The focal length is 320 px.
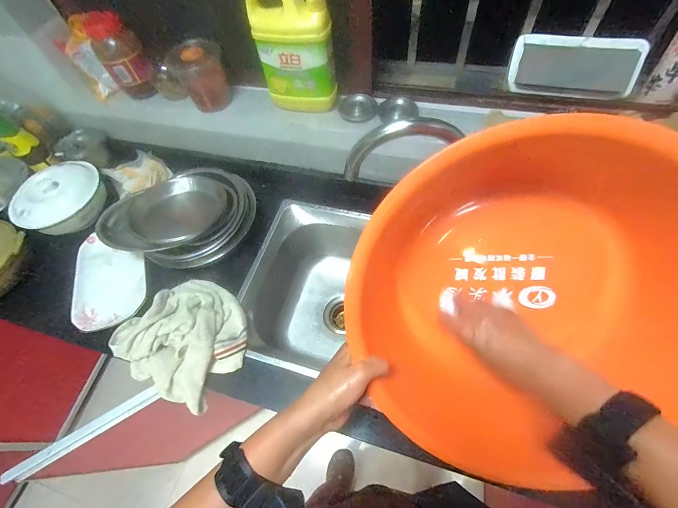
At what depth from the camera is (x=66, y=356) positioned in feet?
3.55

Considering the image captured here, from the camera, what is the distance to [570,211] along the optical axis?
15.28 inches

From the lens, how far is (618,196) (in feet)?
1.12

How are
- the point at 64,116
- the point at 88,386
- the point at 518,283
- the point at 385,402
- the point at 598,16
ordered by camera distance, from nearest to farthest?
the point at 385,402 → the point at 518,283 → the point at 598,16 → the point at 64,116 → the point at 88,386

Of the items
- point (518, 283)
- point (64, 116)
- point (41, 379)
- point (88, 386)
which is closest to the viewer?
point (518, 283)

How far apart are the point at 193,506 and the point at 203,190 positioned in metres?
0.61

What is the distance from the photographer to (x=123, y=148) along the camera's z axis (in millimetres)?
936

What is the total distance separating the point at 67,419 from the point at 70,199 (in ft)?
2.98

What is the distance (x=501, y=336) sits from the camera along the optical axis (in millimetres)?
346

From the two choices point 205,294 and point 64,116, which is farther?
point 64,116

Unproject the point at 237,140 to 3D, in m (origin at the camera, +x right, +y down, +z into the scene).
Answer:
(-0.260, -0.291, 0.826)

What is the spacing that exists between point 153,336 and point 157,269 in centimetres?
18.3

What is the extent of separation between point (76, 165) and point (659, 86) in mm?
1335

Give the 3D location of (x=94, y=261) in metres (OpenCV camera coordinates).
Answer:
(-0.610, 0.019, 0.802)

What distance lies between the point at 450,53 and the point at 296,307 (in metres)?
0.73

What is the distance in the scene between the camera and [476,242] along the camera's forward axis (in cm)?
45.1

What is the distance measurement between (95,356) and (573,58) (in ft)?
5.35

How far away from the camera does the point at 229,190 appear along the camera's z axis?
743 mm

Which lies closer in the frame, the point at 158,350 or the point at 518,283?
the point at 518,283

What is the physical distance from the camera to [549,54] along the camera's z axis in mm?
674

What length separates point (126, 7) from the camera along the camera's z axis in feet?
2.21

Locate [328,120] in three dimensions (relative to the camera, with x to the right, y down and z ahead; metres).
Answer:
(-0.022, -0.291, 0.703)

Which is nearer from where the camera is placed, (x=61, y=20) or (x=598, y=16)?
(x=598, y=16)
